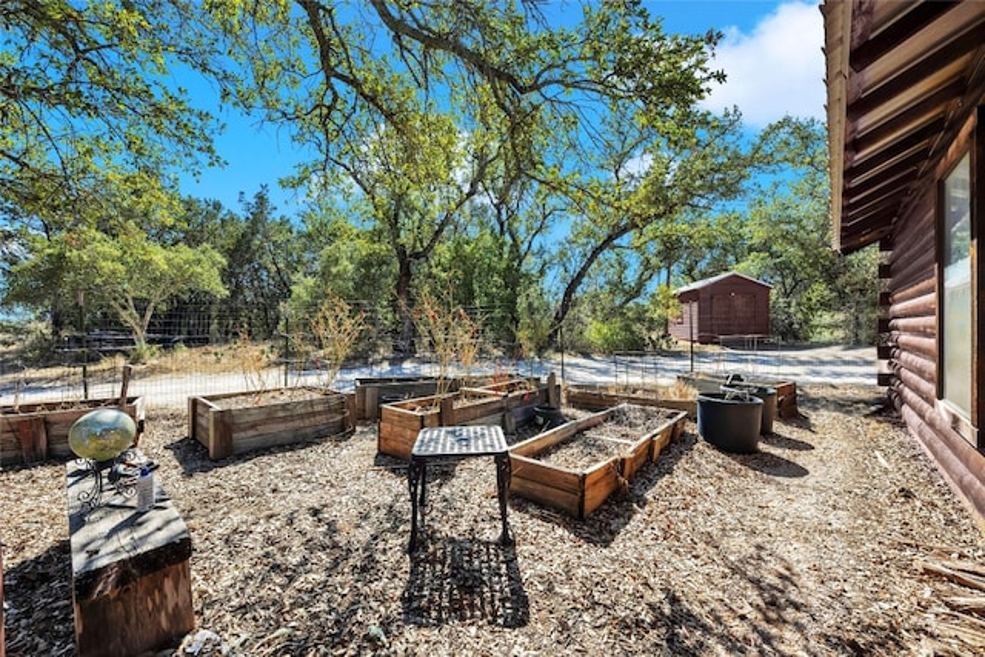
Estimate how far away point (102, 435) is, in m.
2.176
